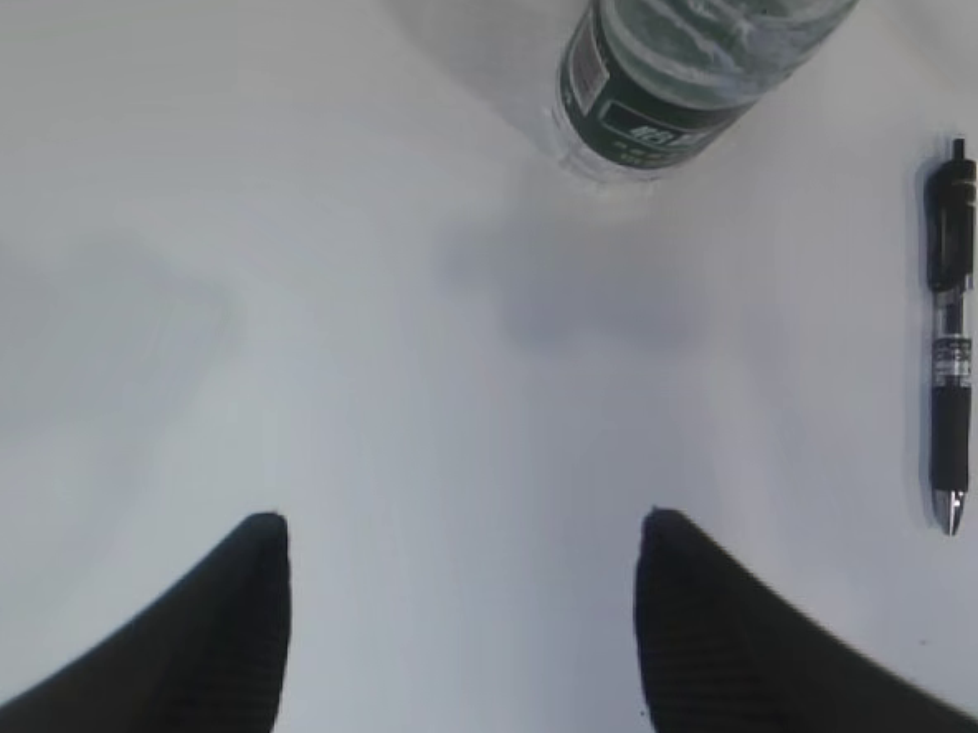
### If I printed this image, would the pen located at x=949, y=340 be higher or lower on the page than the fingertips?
higher

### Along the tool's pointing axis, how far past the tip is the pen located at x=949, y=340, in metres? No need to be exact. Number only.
0.17

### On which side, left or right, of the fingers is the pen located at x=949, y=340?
right

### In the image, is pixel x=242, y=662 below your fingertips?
yes

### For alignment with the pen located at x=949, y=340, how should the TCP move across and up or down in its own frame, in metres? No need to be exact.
right: 0.17, then down: 0.03

